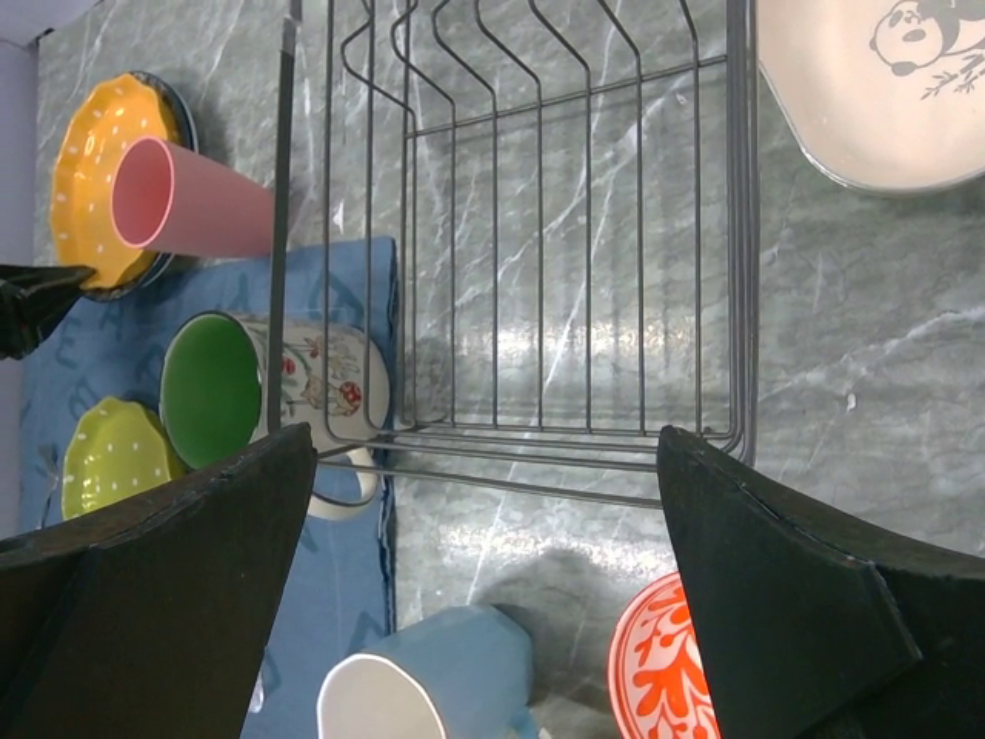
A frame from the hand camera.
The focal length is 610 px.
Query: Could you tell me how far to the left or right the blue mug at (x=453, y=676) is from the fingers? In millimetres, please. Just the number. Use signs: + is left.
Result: 19
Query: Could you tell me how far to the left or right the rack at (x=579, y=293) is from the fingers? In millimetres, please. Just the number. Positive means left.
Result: -49
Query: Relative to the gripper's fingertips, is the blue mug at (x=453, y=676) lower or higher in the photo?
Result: lower
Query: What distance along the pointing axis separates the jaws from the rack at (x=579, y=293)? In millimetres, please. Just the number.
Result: 186
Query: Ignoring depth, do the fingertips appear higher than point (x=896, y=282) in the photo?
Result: no
